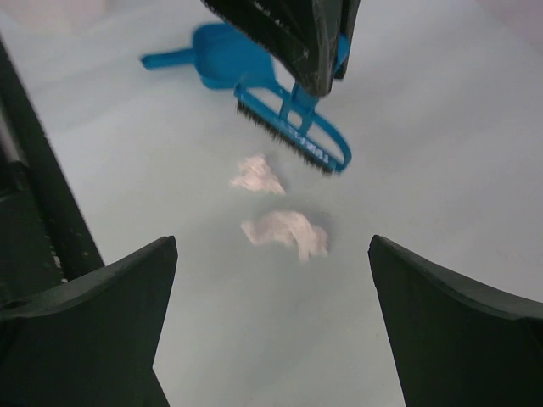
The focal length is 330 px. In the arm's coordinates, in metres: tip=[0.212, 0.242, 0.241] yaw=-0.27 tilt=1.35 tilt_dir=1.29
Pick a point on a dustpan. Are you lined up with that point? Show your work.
Dustpan: pixel (223, 55)
Going straight down, the gripper lands at: (262, 311)
Offset right in the image ≈ -0.061 m
Offset up in the image ≈ 0.361 m
Image right, in the arm's axes = (cos(yaw), sin(yaw)) = (cos(-0.27), sin(-0.27)) = (0.964, -0.267)
Image up, in the arm's axes = (-sin(yaw), cos(yaw)) = (0.267, 0.964)
Move = offset right × image right + offset up × image up = -0.061 × (0.964, -0.267) + 0.361 × (0.267, 0.964) = (0.038, 0.364) m
New position = tip + move = (0.212, 0.242) + (0.038, 0.364) = (0.250, 0.606) m
Length of the move = √(0.038² + 0.364²) = 0.366 m
Lined up (within 0.02 m)? 0.366 ≥ 0.02, so no
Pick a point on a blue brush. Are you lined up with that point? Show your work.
Blue brush: pixel (297, 101)
Going straight down, the gripper lands at: (262, 311)
Offset right in the image ≈ 0.019 m
Offset up in the image ≈ 0.101 m
Image right, in the arm's axes = (cos(yaw), sin(yaw)) = (cos(-0.27), sin(-0.27)) = (0.964, -0.267)
Image up, in the arm's axes = (-sin(yaw), cos(yaw)) = (0.267, 0.964)
Move = offset right × image right + offset up × image up = 0.019 × (0.964, -0.267) + 0.101 × (0.267, 0.964) = (0.045, 0.092) m
New position = tip + move = (0.212, 0.242) + (0.045, 0.092) = (0.257, 0.334) m
Length of the move = √(0.045² + 0.092²) = 0.102 m
Lined up (within 0.02 m)? 0.102 ≥ 0.02, so no
